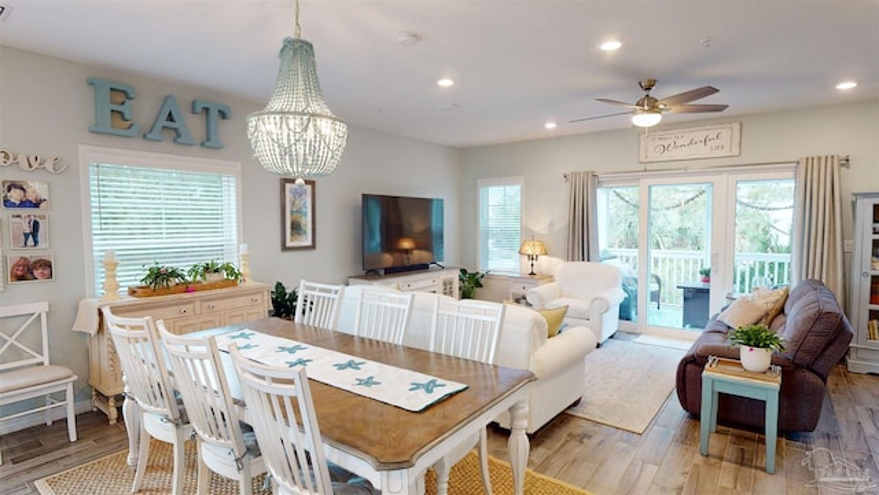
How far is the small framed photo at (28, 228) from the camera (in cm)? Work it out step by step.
Opposite edges: (9, 230), (48, 230)
True span ≈ 28.7 cm
Apparent span = 48 - 9 = 39 px
Focal length ≈ 460 px
Depth = focal length × true span / apparent span = 460 × 28.7 / 39 = 338.5 cm
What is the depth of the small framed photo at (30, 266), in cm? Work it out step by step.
Opposite edges: (7, 269), (53, 267)
True span ≈ 33.8 cm
Apparent span = √((53 - 7)² + (269 - 267)²) = 46 px
Depth = focal length × true span / apparent span = 460 × 33.8 / 46 = 338.0 cm
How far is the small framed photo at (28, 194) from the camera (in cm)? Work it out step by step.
Opposite edges: (2, 194), (49, 195)
True span ≈ 34.2 cm
Apparent span = √((49 - 2)² + (195 - 194)²) = 47 px
Depth = focal length × true span / apparent span = 460 × 34.2 / 47 = 334.7 cm
